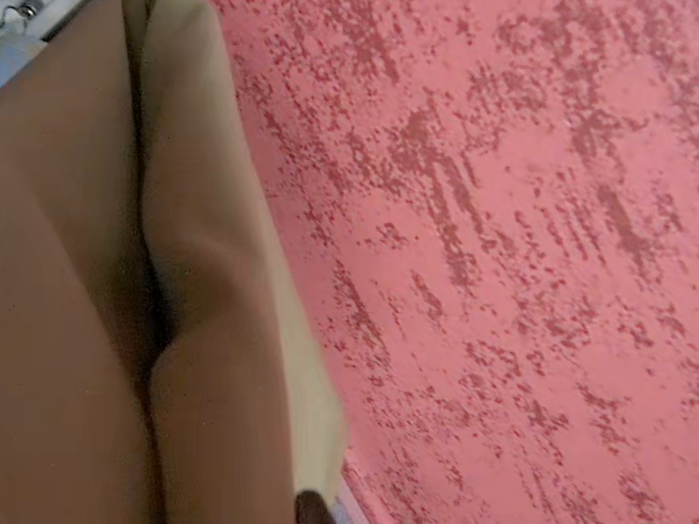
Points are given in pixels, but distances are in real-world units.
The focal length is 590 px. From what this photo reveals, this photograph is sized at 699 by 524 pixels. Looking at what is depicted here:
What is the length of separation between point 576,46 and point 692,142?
0.049 meters

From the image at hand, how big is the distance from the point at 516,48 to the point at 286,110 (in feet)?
0.336

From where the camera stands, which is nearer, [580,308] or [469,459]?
[580,308]

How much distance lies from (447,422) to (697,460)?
4.07 inches

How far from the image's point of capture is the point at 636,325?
274 mm

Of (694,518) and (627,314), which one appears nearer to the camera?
(627,314)

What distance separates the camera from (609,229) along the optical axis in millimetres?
256

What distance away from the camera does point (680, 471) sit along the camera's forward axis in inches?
11.92

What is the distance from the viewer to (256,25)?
0.261 metres

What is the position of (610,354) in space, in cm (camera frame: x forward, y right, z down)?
(28.5, 10.5, 3.4)

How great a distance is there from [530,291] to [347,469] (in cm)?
16.9

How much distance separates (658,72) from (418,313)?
0.142 meters

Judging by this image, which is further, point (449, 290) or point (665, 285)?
point (449, 290)

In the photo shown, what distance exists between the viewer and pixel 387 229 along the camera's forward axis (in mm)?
293

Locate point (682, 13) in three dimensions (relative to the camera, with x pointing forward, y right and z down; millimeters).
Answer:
(211, 104, -76)

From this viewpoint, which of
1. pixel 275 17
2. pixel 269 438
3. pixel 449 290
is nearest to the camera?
pixel 269 438

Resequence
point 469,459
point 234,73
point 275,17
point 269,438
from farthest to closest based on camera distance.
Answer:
point 469,459, point 234,73, point 275,17, point 269,438

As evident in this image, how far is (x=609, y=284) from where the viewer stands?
26.8 centimetres

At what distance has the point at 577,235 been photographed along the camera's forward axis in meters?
0.262

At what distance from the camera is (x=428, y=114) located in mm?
256

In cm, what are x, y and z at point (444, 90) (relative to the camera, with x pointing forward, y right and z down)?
(24.9, 3.7, -6.6)

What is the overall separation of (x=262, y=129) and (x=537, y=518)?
0.773 feet

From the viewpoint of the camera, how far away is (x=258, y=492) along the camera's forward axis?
8.1 cm
